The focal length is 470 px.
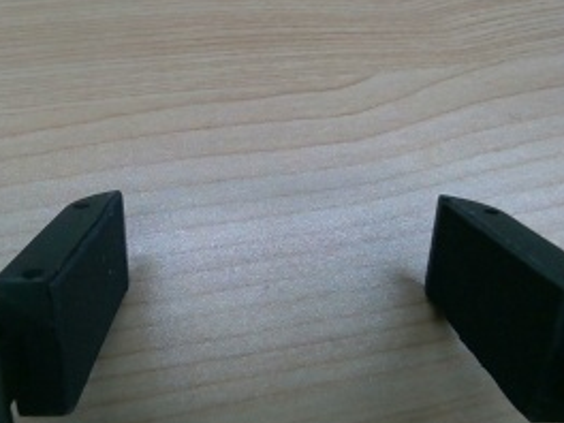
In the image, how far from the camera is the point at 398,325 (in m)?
0.11

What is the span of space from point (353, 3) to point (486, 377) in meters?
0.12

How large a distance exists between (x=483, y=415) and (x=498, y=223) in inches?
1.73

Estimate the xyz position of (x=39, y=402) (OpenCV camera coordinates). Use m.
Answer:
(-0.036, 0.028, 0.065)

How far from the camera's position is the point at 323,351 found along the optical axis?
0.339 ft

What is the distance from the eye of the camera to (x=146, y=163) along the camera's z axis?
0.396 feet

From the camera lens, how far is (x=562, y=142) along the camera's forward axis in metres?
0.14

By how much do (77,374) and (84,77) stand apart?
95 mm

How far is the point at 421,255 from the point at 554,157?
0.05m

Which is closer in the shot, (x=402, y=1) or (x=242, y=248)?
(x=242, y=248)

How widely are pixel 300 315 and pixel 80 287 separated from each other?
0.05 metres

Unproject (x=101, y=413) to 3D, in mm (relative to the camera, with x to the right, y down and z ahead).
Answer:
(-37, 42, 93)

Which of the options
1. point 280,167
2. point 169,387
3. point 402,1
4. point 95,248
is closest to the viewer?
point 95,248

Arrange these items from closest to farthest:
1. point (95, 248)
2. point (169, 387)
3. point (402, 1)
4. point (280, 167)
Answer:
point (95, 248)
point (169, 387)
point (280, 167)
point (402, 1)

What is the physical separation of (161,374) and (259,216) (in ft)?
0.14

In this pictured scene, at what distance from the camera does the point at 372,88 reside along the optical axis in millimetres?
139

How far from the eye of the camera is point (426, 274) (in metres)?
0.11

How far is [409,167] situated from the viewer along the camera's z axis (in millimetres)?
128

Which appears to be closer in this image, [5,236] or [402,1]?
[5,236]

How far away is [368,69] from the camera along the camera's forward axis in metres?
0.14

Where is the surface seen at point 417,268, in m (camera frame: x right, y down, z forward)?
(0.032, 0.013, 0.115)

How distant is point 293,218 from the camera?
0.12 meters

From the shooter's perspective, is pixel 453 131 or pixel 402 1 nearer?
pixel 453 131
